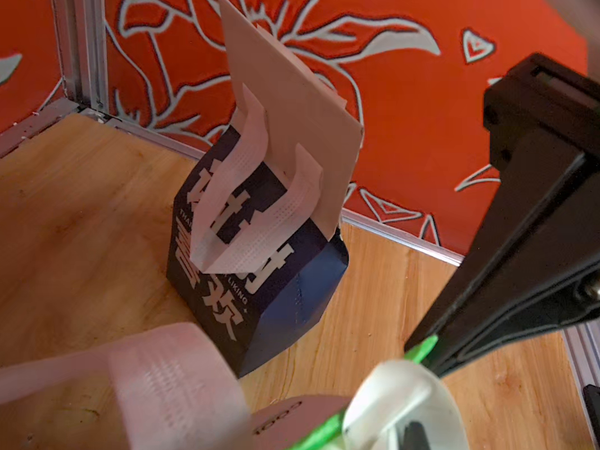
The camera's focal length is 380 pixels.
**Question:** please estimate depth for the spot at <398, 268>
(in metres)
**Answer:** 0.50

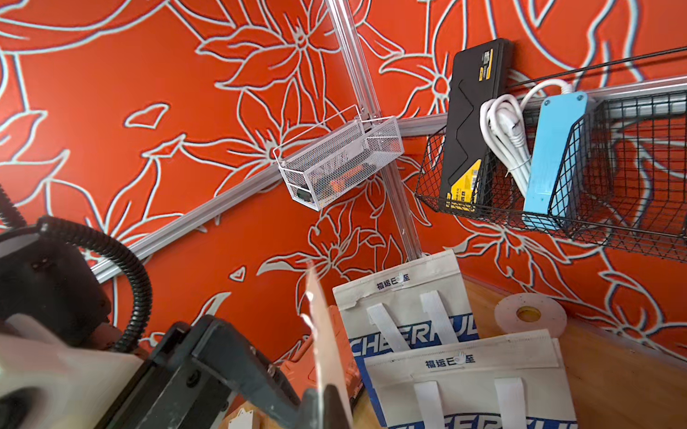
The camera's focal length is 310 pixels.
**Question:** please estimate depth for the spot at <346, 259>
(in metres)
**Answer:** 0.87

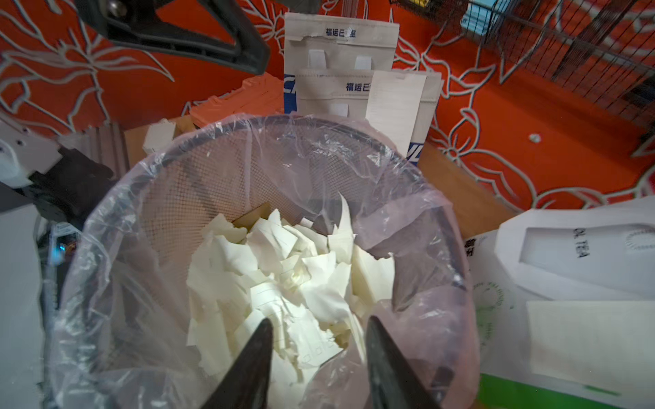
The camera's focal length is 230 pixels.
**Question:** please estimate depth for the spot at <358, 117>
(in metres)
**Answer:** 0.33

